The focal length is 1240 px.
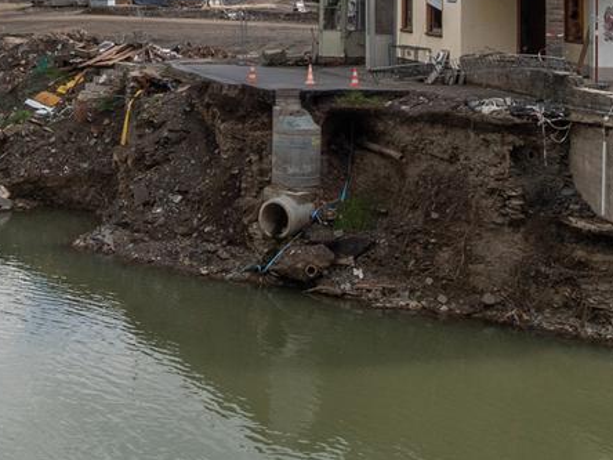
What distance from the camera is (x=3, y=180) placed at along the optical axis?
3206 centimetres

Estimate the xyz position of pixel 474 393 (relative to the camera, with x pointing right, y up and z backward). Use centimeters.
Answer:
(235, -229, -1745)

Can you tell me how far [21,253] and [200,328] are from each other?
23.9 ft

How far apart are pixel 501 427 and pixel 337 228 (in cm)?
765

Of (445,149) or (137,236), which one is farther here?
(137,236)

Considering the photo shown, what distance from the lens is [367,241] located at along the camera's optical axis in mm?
22581

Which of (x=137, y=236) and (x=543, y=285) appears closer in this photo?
(x=543, y=285)

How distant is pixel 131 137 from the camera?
29830 mm

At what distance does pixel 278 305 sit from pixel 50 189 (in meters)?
11.3

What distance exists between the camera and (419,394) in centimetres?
1758

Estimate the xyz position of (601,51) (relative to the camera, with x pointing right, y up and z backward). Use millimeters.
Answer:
(5873, 3566, -24230)

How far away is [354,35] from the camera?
32.2 metres

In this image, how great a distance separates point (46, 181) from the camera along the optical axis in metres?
31.7

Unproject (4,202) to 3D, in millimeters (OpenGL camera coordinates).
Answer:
(-7019, 706, -31211)

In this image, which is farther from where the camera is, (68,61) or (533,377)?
(68,61)

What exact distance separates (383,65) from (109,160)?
701 centimetres

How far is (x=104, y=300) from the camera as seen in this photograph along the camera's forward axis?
23348mm

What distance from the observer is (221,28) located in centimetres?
4804

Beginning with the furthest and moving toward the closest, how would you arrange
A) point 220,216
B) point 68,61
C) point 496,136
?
1. point 68,61
2. point 220,216
3. point 496,136

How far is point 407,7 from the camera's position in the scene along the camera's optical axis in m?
29.5

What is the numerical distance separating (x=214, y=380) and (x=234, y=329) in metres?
2.41

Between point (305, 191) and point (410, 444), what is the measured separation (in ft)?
27.2

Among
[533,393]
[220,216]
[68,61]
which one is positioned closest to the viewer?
[533,393]
